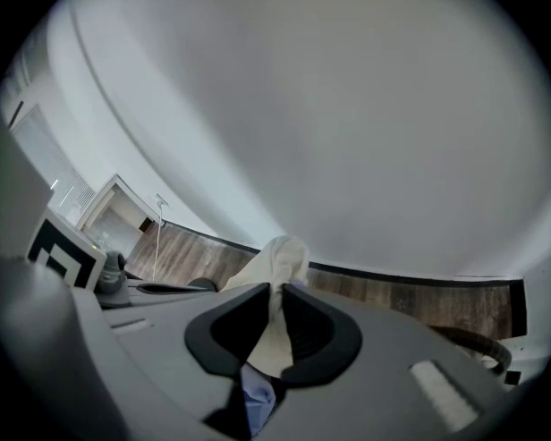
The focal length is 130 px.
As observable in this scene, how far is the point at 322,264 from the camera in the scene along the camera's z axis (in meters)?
0.449

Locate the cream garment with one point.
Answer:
(275, 262)

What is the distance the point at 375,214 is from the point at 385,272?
11.07 inches

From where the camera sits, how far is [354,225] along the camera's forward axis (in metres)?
0.243

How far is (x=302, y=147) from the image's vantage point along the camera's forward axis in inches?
6.50

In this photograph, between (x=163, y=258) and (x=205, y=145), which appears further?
(x=163, y=258)

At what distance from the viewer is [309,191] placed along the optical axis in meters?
0.224

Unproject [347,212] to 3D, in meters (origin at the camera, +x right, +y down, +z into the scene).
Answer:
(0.130, -0.014, 0.224)

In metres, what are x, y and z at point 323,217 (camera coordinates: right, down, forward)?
(0.097, -0.005, 0.262)

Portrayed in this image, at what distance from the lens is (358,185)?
175 millimetres

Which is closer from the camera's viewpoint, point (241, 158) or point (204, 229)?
point (241, 158)

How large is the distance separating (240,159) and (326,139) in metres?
0.149

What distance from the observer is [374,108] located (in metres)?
0.092

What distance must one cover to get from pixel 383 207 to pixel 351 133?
13.1cm

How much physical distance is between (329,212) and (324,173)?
0.085m

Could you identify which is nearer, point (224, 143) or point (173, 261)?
point (224, 143)

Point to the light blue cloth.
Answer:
(255, 396)

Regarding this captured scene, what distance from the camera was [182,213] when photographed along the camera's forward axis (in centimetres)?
65.2

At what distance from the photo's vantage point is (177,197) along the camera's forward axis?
498 mm
